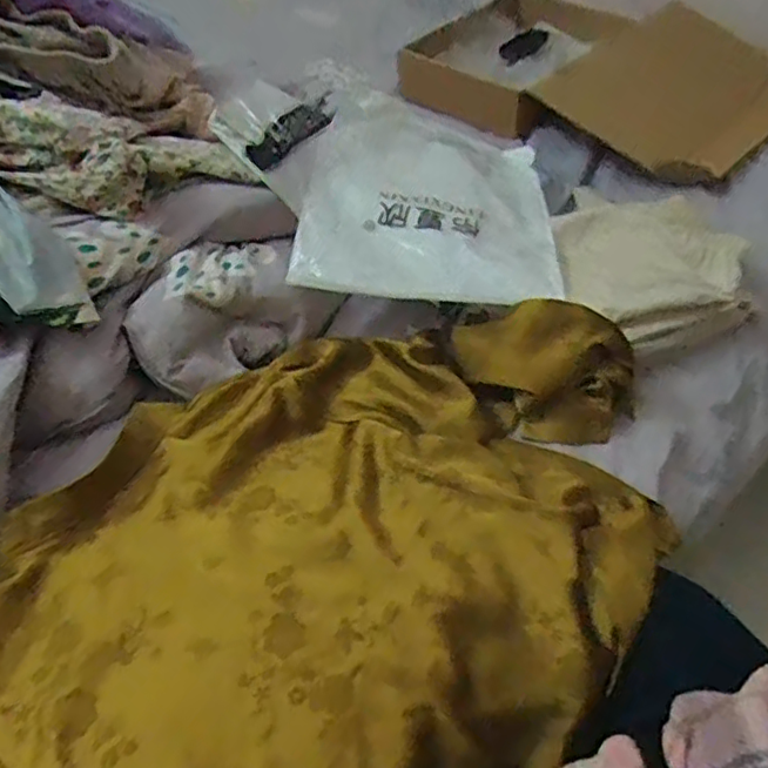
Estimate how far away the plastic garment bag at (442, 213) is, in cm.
83.6
